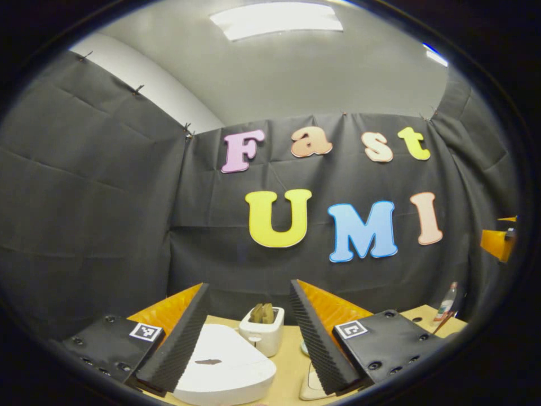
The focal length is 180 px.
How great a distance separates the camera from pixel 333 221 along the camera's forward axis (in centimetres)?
83.9

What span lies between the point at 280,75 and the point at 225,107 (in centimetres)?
111.3

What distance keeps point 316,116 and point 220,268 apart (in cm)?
124.5

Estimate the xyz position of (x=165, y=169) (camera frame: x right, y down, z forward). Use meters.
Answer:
(-0.712, -0.268, 1.068)

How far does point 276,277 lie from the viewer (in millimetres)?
806

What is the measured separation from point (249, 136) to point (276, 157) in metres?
0.297

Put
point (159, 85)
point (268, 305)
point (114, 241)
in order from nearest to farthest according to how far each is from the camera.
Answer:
point (268, 305) < point (114, 241) < point (159, 85)

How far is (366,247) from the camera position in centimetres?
75.3

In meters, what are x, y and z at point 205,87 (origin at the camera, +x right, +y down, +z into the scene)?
(-0.893, -1.964, 2.029)

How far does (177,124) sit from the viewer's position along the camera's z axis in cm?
118.3

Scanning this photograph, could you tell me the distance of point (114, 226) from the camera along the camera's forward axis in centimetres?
64.1

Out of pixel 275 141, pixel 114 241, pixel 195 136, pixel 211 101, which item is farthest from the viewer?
pixel 211 101

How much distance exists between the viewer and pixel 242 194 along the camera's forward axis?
1.001 meters

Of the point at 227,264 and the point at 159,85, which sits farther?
the point at 159,85

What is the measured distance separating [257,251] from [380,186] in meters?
0.755

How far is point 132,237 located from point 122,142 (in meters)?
0.609

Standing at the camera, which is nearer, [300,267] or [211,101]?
[300,267]

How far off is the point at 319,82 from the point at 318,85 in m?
0.068

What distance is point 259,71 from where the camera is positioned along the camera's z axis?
1790mm

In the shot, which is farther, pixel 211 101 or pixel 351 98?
pixel 211 101

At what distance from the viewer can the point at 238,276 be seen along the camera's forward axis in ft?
2.769

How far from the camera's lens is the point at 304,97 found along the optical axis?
7.226 feet

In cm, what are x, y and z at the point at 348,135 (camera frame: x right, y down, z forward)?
(50.0, -47.5, 98.0)
